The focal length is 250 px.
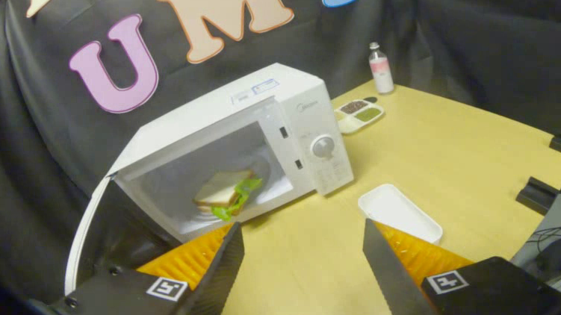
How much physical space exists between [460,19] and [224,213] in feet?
3.549

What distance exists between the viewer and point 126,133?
0.680m

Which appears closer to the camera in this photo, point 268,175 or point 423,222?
point 423,222

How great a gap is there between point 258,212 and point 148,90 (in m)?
0.536

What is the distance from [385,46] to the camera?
76.3 cm

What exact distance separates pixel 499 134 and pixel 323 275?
50.0 cm

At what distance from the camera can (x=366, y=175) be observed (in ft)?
1.588

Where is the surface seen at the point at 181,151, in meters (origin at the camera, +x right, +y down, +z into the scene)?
(-0.166, -0.008, 0.375)

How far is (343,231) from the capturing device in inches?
15.58

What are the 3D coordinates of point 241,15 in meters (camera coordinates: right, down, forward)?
(-0.125, -0.469, 0.581)

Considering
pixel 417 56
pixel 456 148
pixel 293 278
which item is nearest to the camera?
pixel 293 278

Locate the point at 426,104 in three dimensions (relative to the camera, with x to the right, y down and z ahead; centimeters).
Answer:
(42.0, -16.4, 58.0)

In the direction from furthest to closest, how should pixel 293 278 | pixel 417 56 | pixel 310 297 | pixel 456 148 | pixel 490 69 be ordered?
pixel 417 56 → pixel 490 69 → pixel 456 148 → pixel 293 278 → pixel 310 297

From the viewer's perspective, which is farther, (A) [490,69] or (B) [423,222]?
(A) [490,69]

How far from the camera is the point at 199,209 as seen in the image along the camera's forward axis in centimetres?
51.1

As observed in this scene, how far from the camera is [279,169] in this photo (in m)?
0.539

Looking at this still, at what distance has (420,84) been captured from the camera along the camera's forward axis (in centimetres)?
90.2

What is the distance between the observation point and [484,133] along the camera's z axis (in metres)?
0.395

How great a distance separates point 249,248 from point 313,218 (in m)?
0.143

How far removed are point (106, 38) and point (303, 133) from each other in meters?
0.695

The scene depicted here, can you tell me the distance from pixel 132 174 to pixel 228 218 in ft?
0.655

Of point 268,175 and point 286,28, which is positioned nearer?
point 268,175

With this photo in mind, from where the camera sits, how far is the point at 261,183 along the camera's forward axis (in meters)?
0.508
